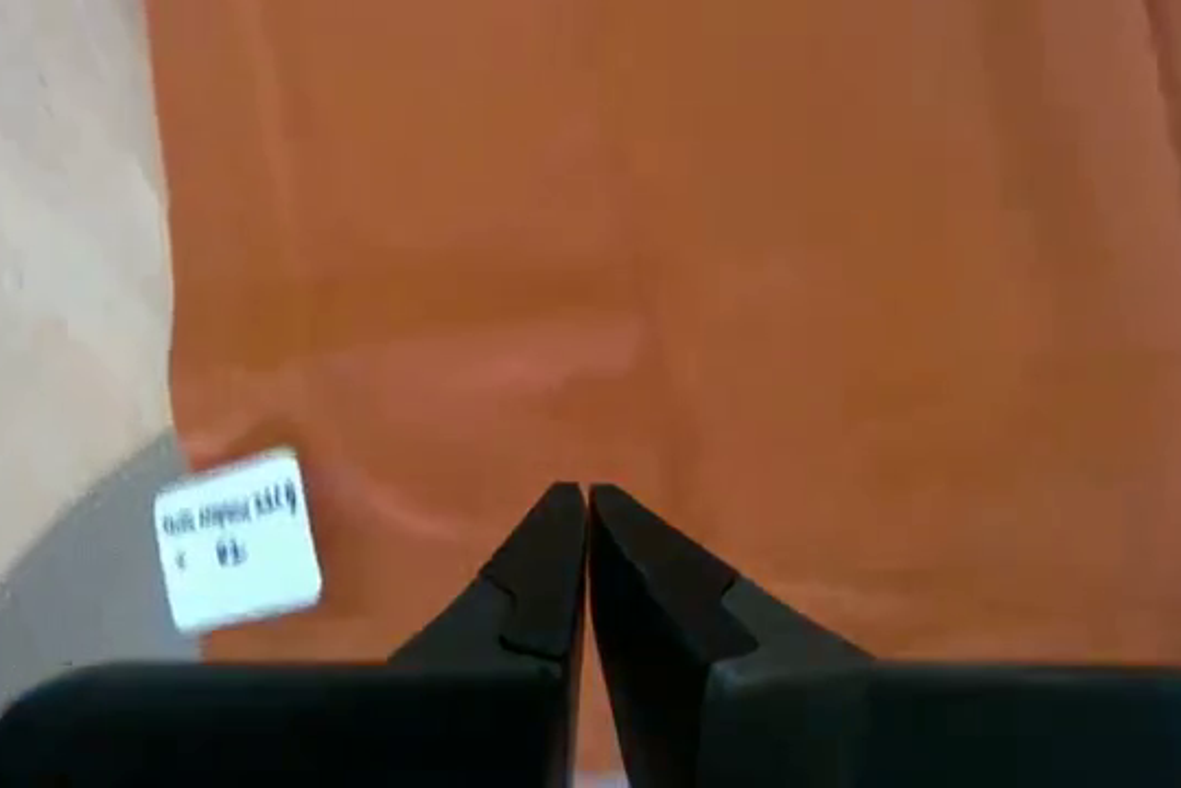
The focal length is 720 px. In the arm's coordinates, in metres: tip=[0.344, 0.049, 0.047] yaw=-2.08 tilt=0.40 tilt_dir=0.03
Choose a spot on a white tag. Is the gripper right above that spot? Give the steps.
White tag: at (237, 557)
Going straight down, the gripper lands at: (624, 465)
Error right in the image ~ -0.101 m
Error up in the image ~ -0.027 m
Image right, in the arm's axes = (cos(yaw), sin(yaw)) = (cos(-2.08), sin(-2.08)) = (-0.487, -0.873)
Image up, in the arm's axes = (-sin(yaw), cos(yaw)) = (0.873, -0.487)
Move = error right * image right + error up * image up = -0.101 * (-0.487, -0.873) + (-0.027) * (0.873, -0.487) = (0.026, 0.101) m
Target = tip + move = (0.344, 0.049) + (0.026, 0.101) = (0.370, 0.150) m
Distance to move = sqrt(0.026**2 + 0.101**2) = 0.104 m
Lined up (within 0.02 m)? 0.104 >= 0.02, so no
